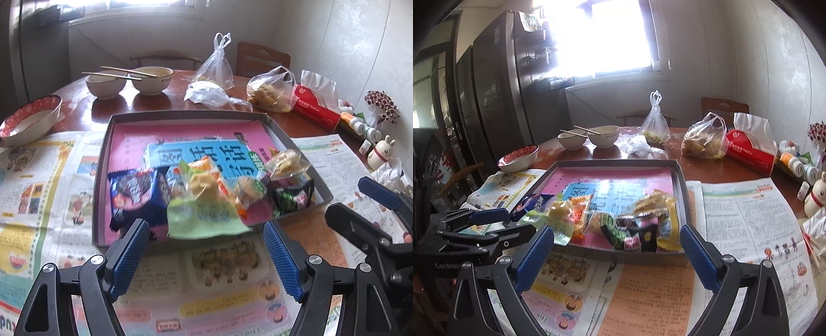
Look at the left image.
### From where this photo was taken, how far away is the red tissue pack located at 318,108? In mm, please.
476 mm.

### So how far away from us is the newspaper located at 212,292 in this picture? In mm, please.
156 mm.

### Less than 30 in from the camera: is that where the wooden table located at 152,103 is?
Yes.

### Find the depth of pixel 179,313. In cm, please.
13.5 cm.

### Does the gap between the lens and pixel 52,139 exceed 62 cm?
No.

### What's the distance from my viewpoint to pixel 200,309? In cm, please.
14.1 cm.

